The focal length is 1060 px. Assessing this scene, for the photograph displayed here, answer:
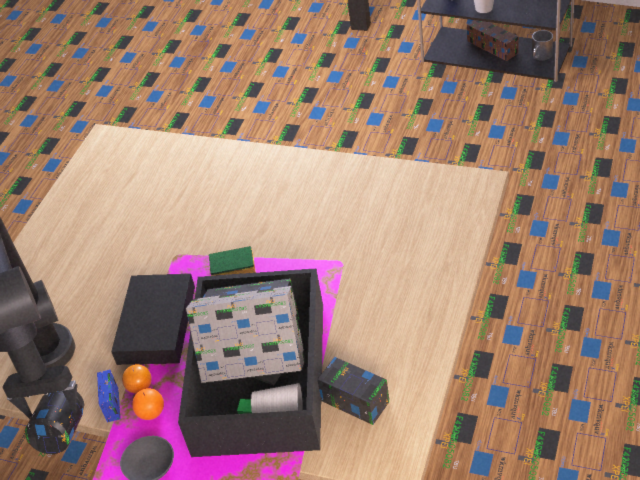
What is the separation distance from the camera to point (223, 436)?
2065 millimetres

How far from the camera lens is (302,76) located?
13.134ft

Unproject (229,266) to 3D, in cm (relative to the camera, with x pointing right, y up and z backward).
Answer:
(-20.7, -6.1, -242.5)

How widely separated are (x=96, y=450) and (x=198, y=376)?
869 mm

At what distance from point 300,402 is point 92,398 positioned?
1.488ft

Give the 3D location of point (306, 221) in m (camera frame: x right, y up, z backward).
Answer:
(-0.032, 0.045, -2.554)

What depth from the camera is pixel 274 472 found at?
6.793ft

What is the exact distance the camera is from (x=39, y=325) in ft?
7.34

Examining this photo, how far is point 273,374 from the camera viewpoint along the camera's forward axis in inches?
85.81

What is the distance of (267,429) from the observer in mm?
2045

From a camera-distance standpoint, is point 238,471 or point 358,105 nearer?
point 238,471

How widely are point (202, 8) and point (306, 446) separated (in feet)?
9.02

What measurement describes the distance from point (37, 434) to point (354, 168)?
1151 mm

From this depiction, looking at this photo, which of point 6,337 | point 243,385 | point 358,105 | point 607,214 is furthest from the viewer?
point 358,105

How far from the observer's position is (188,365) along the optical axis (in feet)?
6.99

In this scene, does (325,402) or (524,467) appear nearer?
(325,402)

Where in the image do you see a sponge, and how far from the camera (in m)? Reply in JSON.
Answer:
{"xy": [232, 262], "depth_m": 2.433}

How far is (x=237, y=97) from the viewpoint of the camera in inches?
155.98
